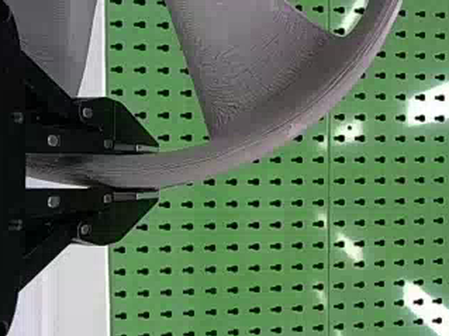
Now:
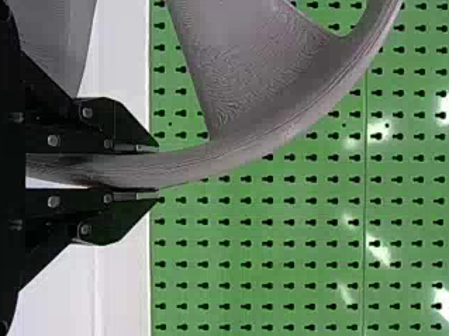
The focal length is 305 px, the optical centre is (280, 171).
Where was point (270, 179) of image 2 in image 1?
[234, 182]
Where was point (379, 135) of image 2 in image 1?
[342, 138]
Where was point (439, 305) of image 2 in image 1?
[402, 302]
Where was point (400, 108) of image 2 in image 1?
[362, 111]
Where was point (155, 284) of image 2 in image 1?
[115, 293]
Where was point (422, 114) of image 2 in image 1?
[383, 117]
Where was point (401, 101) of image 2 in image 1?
[363, 104]
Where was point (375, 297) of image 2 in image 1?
[340, 297]
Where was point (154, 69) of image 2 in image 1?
[110, 69]
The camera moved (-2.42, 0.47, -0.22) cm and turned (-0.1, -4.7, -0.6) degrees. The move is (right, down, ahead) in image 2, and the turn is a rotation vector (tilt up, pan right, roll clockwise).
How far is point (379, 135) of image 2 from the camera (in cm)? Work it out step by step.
In image 1: (342, 138)
Lens distortion: small
Corrected for the turn = (342, 138) rotated by (0.1, 4.7, 0.6) degrees = (369, 138)
Shift in x = 369 - 379 = -10 px
Pixels from centre = 369 - 280 = 89 px
Depth = (focal length * move right - pixels from centre * move ahead) / shift = (305 * (-2.42) - 89 * (-0.22)) / (-10) = (-738.1 - (-19.58)) / (-10) = -718.52 / (-10) = 71.9 cm
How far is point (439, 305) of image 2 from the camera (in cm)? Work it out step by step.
In image 1: (402, 302)
Lens distortion: small
Corrected for the turn = (402, 302) rotated by (0.1, 4.7, 0.6) degrees = (431, 308)
Shift in x = 431 - 439 = -8 px, too small to triangulate
Depth by eye: about 71.4 cm
